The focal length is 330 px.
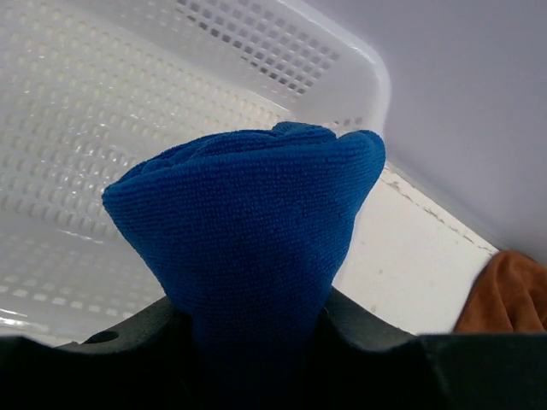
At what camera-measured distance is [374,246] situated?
1.303 ft

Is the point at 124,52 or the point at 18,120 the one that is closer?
the point at 18,120

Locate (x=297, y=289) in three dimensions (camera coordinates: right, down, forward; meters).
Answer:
(0.005, 0.021, 0.088)

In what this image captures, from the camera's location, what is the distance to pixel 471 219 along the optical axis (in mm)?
454

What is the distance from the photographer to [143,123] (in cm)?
29.8

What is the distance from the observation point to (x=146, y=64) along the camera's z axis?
0.298 m

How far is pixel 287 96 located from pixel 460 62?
0.514 ft

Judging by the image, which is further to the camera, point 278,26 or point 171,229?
point 278,26

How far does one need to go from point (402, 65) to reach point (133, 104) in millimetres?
230

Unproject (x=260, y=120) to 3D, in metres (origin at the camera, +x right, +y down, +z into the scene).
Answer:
(-0.019, -0.088, 0.338)

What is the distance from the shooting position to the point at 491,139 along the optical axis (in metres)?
0.290

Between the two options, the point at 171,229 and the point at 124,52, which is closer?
the point at 171,229

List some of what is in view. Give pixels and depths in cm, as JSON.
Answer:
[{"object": "blue towel", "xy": [249, 231], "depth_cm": 8.1}, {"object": "basket", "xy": [94, 128], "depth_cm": 28.4}]

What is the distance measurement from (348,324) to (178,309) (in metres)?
0.045

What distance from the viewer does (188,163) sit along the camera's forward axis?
79 millimetres

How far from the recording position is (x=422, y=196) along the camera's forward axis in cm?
42.3

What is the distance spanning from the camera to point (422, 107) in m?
0.295
